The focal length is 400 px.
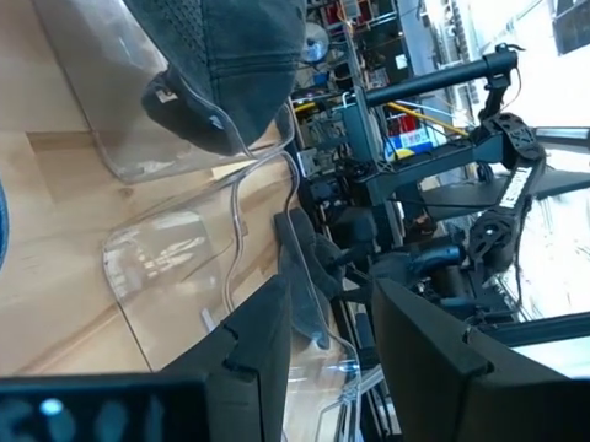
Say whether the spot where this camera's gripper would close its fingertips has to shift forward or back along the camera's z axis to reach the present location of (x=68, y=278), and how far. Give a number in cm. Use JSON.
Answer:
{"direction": "forward", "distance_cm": 12.1}

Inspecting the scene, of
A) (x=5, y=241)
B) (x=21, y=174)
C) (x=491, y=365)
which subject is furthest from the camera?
(x=21, y=174)

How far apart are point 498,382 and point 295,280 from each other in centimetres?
47.9

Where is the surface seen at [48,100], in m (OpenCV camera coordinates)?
(-0.152, -0.074, 0.246)

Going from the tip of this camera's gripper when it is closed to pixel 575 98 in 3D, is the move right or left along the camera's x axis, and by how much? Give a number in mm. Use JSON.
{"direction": "right", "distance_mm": 2622}

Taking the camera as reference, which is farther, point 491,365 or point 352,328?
point 352,328

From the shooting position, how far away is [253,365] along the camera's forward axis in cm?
6.1

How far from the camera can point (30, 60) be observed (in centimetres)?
23.9

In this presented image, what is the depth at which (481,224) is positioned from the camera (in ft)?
1.823

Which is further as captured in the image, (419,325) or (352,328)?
(352,328)

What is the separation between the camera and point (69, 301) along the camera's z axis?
0.227m

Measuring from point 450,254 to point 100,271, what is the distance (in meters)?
0.446

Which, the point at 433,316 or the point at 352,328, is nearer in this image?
the point at 433,316

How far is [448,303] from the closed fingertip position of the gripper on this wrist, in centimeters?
45.1

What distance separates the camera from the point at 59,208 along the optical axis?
236 millimetres

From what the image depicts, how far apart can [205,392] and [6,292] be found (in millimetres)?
207

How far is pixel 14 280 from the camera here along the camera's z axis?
199mm

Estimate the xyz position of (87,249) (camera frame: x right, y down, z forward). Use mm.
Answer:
(-129, 18, 249)

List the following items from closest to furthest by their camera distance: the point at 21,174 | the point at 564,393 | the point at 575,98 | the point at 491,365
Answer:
the point at 564,393
the point at 491,365
the point at 21,174
the point at 575,98

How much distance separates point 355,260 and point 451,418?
0.569m

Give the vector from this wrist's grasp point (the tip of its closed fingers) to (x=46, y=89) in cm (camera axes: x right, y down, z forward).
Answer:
(-16.5, -10.1, 13.6)

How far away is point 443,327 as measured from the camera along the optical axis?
0.247ft

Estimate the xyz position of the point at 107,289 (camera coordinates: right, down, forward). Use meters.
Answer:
(-0.121, 0.044, 0.257)

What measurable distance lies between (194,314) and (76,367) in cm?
13.2

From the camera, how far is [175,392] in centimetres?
3.5

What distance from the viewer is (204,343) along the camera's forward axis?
0.069 meters

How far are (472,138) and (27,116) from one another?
2.200 ft
